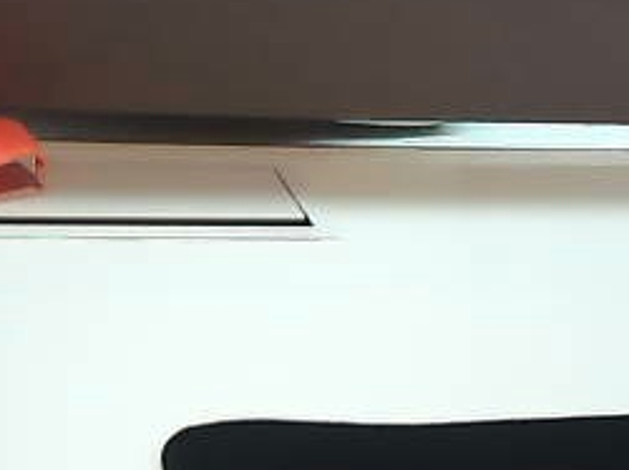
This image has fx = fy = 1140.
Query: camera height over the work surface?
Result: It's 9.2 in up.
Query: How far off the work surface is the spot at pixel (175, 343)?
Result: It's 0.0 in up.
